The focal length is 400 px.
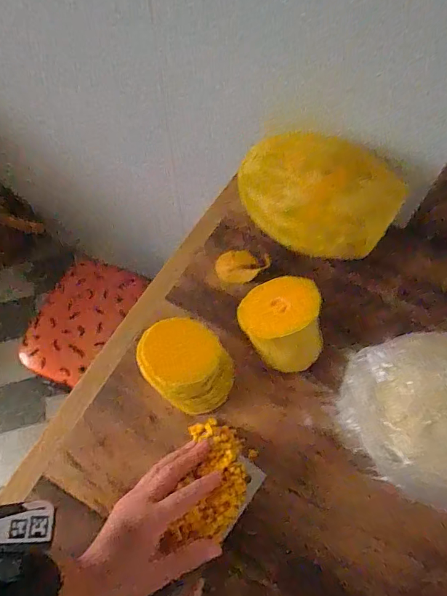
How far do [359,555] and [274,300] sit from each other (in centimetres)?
28.0

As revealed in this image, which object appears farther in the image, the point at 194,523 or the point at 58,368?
the point at 58,368

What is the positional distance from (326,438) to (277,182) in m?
0.30

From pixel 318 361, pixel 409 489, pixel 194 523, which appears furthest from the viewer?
pixel 318 361

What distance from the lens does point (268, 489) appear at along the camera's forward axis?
0.43m

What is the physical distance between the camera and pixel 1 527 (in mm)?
287

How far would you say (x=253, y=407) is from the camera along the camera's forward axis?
466 mm

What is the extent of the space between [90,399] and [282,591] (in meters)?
0.28

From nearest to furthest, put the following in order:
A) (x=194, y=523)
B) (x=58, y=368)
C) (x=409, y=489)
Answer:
(x=194, y=523)
(x=409, y=489)
(x=58, y=368)

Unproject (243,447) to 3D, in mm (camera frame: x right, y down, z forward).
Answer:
(22, 163, 435)

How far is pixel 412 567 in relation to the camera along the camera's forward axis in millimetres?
398

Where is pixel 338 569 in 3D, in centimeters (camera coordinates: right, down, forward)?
(11.8, 27.7, 40.6)

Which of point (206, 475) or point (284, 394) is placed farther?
point (284, 394)

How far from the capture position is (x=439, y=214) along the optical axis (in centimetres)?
56.7

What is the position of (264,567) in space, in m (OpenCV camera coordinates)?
(0.042, 0.275, 0.407)

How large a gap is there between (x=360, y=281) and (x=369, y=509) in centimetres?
27.0

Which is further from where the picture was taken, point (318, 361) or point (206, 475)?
point (318, 361)

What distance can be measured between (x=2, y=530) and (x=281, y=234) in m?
0.40

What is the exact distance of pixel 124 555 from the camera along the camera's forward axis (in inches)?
13.16

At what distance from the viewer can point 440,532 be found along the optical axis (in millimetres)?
408

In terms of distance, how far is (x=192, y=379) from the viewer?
43.3cm

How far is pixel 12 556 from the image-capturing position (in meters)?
0.29

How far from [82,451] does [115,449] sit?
36 millimetres
